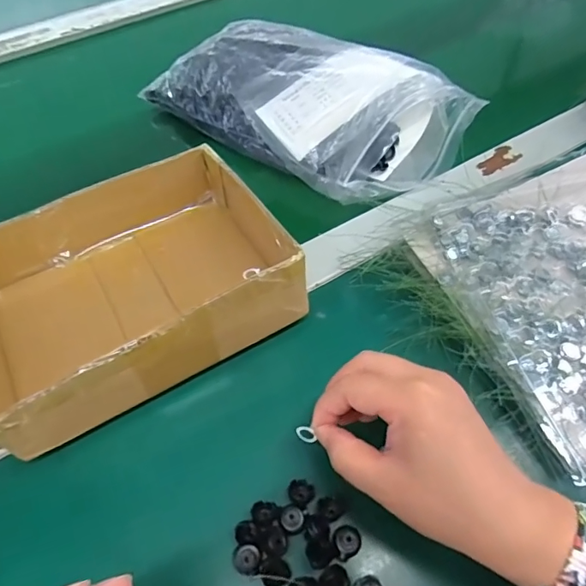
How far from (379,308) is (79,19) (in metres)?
0.531

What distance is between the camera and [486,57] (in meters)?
1.101

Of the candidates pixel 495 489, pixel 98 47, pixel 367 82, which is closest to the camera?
pixel 495 489

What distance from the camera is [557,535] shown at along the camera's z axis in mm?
213

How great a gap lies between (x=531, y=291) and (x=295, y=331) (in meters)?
0.166

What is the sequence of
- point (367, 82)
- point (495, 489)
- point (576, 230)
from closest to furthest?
point (495, 489) → point (576, 230) → point (367, 82)

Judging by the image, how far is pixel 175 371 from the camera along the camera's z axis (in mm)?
304

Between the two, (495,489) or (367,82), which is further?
(367,82)

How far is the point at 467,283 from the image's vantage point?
0.341m

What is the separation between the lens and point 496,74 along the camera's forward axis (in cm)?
110.9

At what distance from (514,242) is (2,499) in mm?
388

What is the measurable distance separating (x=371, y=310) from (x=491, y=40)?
990mm

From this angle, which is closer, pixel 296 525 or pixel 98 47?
pixel 296 525

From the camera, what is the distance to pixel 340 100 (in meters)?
0.421

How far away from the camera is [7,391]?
309 mm

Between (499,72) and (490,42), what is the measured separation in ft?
0.228

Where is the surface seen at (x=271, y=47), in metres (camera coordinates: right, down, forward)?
(-0.021, -0.235, 0.457)

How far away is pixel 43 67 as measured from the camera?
567 millimetres

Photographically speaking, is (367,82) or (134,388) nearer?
(134,388)

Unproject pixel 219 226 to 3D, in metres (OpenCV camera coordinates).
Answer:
(-0.061, -0.055, 0.397)

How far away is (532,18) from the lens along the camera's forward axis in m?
0.905

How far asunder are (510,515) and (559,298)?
168 millimetres

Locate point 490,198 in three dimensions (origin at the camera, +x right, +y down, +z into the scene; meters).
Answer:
(0.157, -0.075, 0.380)
